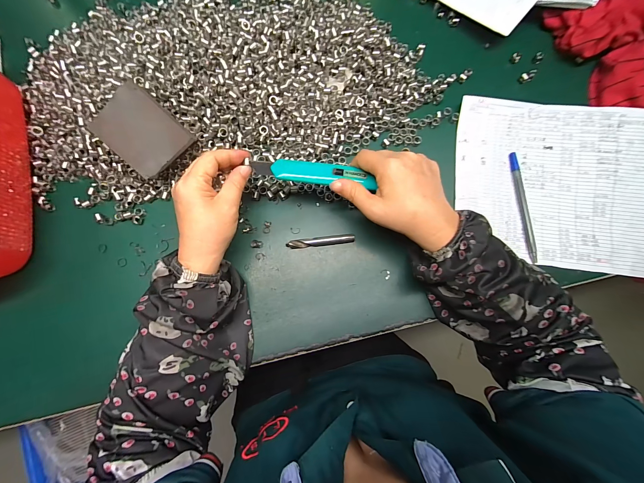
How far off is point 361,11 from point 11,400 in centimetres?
66.1

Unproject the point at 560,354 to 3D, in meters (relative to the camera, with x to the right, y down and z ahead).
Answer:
(0.210, 0.100, 0.240)

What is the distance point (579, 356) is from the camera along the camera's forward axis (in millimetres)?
236

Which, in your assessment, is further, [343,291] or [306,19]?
[306,19]

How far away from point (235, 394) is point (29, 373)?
30.2 cm

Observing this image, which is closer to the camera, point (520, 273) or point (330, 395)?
point (520, 273)

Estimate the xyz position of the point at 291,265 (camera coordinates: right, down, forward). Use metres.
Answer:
(-0.036, 0.028, 0.323)

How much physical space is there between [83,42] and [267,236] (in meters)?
0.342

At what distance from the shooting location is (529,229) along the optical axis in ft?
1.085

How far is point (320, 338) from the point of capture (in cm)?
30.7

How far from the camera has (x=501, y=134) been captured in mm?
356

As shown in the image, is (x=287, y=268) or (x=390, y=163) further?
(x=287, y=268)

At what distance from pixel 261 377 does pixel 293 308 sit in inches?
9.26

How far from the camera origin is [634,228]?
0.329 metres

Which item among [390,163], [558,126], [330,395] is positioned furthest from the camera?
[558,126]

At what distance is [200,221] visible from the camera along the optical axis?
244 millimetres

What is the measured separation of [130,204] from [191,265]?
0.505 feet

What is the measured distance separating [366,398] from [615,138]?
43.6 cm

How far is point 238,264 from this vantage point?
0.321m

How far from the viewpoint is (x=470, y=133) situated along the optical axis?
35.5 centimetres

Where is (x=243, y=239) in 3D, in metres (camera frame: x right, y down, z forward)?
(-0.094, -0.003, 0.326)

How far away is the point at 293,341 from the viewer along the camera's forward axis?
0.308 metres

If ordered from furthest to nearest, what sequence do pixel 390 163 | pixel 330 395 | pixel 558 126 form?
pixel 558 126 → pixel 330 395 → pixel 390 163
